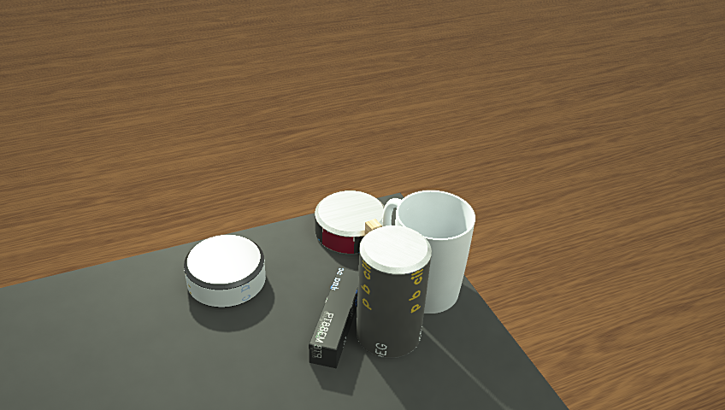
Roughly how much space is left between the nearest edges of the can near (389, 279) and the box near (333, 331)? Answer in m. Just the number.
0.007

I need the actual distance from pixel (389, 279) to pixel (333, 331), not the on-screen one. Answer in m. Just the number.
0.096

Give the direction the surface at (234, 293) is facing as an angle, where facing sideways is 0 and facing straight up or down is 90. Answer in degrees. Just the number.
0

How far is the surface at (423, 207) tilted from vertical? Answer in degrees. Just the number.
1

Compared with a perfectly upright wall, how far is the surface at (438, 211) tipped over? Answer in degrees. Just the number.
1

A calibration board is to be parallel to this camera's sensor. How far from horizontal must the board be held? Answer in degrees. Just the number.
52

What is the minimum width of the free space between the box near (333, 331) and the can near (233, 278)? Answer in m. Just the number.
0.077

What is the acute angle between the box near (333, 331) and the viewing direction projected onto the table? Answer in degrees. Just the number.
12

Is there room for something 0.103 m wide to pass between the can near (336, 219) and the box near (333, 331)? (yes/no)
No.

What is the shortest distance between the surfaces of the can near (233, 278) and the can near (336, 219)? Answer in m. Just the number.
0.076

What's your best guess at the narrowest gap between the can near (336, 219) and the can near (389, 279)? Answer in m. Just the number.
0.089

